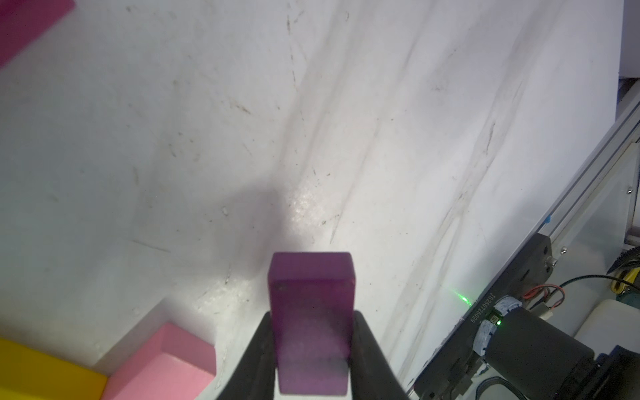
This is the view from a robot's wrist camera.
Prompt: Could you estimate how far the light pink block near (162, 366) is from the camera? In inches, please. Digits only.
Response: 3.5

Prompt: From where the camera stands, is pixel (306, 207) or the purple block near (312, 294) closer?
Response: purple block near (312, 294)

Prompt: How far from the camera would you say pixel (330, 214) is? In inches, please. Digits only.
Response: 4.8

